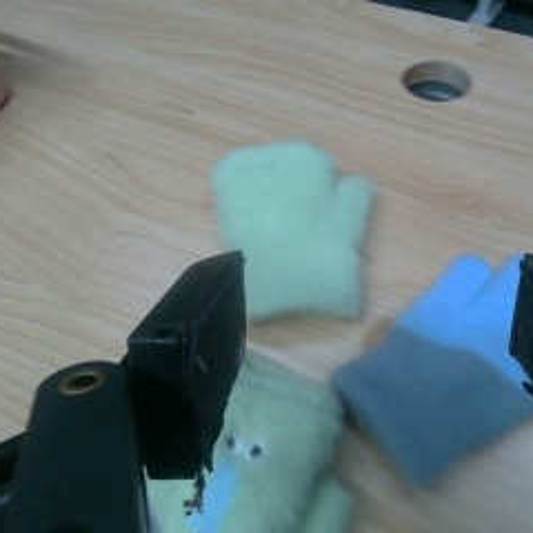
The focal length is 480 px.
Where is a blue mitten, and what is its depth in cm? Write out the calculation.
Location: (451, 367)
Opposite edges: (410, 306), (515, 427)
Apparent size = √((515 - 410)² + (427 - 306)²) = 160 px
Physical size ≈ 6.8 cm
Distance = focal length × physical size / apparent size = 480 × 6.8 / 160 = 20.4 cm
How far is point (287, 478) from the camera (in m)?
0.168
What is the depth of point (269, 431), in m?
0.176
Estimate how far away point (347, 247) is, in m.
0.236
